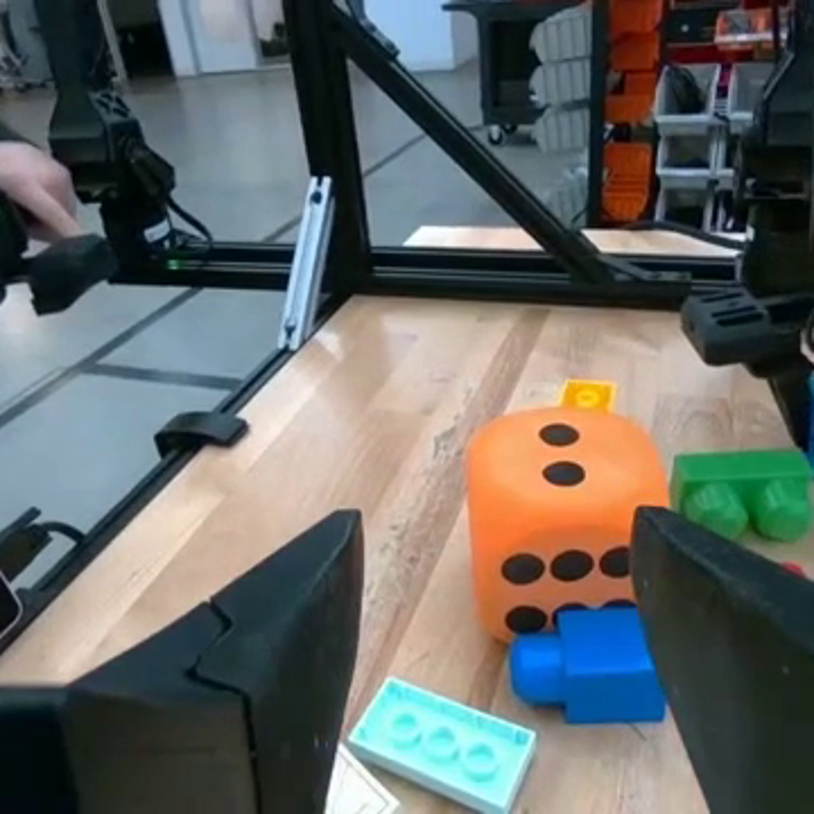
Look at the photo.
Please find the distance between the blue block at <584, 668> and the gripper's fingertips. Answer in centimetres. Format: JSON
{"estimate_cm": 19.0}

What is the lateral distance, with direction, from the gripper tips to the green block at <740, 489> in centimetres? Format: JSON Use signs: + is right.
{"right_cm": 14.4}

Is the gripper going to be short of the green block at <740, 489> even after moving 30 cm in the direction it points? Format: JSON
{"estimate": false}

